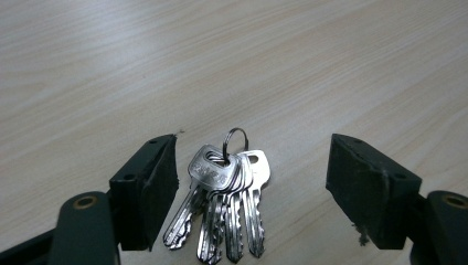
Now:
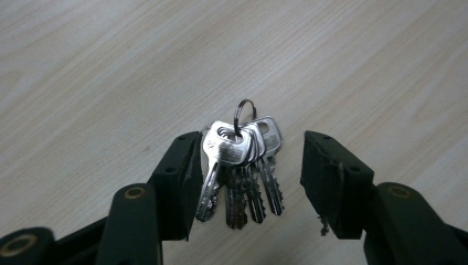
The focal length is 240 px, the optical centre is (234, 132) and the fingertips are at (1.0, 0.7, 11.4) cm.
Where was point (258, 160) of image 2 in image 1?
[242, 191]
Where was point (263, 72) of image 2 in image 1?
[261, 112]
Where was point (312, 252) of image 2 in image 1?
out of view
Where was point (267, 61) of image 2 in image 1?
[267, 103]
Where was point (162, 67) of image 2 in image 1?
[169, 96]
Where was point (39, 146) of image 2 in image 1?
[33, 147]
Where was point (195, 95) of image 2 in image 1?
[193, 122]
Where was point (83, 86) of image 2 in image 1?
[94, 102]
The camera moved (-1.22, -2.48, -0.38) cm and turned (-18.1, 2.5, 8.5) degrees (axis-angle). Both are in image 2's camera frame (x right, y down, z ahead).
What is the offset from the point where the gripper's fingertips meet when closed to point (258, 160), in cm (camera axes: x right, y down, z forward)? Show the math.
Same point in image 1: (242, 191)
Lens distortion: small
With the camera's turn undone = (242, 191) rotated by (18.1, -2.5, -8.5) degrees = (234, 113)
Disparity in y = 113 - 160 = -47 px
Pixels from centre = 113 - 132 = -19 px
Depth = (focal length * move down - pixels from centre * move ahead) / disparity = (240 * (-2.48) - (-19) * (-0.38)) / (-47) = (-595.2 - 7.22) / (-47) = -602.42 / (-47) = 12.8 cm
Right of the camera = (x - centre x) * depth / focal length = (258 - 234) * 12.8 / 240 = 1.3 cm
Down from the camera = (y - centre y) * depth / focal length = (160 - 132) * 12.8 / 240 = 1.5 cm
Offset = (right, down, depth) - fingertips = (1.3, 1.5, 12.8) - (1.0, 0.7, 11.4) = (0.3, 0.8, 1.4) cm
Is that point where the fingertips would close? maybe
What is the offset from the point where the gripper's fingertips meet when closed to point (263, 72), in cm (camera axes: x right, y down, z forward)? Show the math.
Same point in image 1: (261, 112)
Lens distortion: small
With the camera's turn undone = (261, 112) rotated by (18.1, -2.5, -8.5) degrees = (243, 28)
Disparity in y = 28 - 72 = -44 px
Pixels from centre = 28 - 132 = -104 px
Depth = (focal length * move down - pixels from centre * move ahead) / disparity = (240 * (-2.48) - (-104) * (-0.38)) / (-44) = (-595.2 - 39.52) / (-44) = -634.72 / (-44) = 14.4 cm
Right of the camera = (x - centre x) * depth / focal length = (263 - 234) * 14.4 / 240 = 1.7 cm
Down from the camera = (y - centre y) * depth / focal length = (72 - 132) * 14.4 / 240 = -3.6 cm
Offset = (right, down, depth) - fingertips = (1.7, -3.6, 14.4) - (1.0, 0.7, 11.4) = (0.7, -4.3, 3.0) cm
Is that point where the fingertips would close? no
